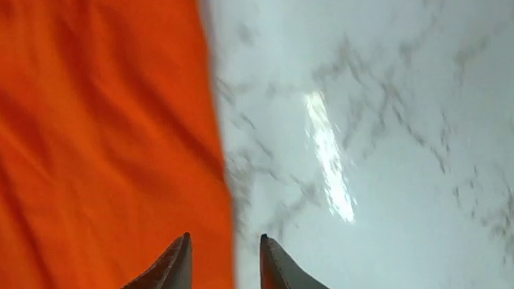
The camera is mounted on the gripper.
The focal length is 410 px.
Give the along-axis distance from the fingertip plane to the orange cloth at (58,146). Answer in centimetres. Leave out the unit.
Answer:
7.7
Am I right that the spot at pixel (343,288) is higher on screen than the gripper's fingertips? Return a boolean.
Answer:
false
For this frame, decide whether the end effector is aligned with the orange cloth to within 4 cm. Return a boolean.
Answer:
false
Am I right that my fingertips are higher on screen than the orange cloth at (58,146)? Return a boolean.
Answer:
false
